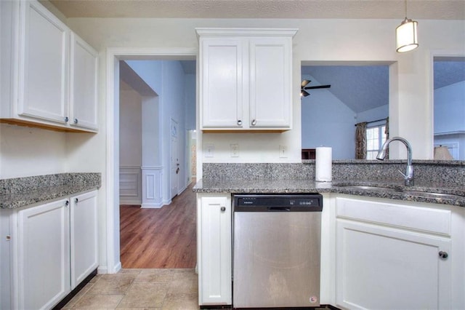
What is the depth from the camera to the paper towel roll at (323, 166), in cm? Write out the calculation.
Edges: (323, 146), (323, 182)
Physical size parallel to the image plane ≈ 31.0 cm
Size in the image = 182 - 146 = 36 px
Focal length ≈ 210 px
Depth = focal length × physical size / size in the image = 210 × 31.0 / 36 = 180.8 cm
